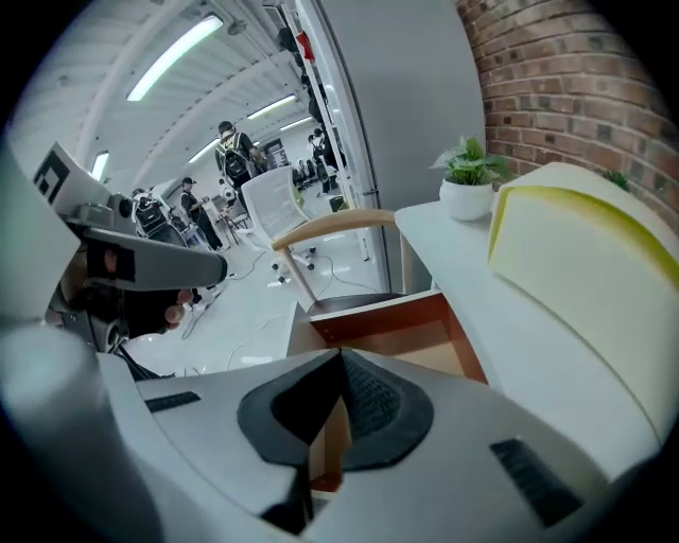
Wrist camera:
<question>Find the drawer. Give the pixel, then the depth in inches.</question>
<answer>(x=424, y=319), 12.6 inches</answer>
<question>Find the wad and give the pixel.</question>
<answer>This photo doesn't show any wad.</answer>
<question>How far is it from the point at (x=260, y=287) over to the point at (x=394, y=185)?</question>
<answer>Approximately 58.4 inches.</answer>
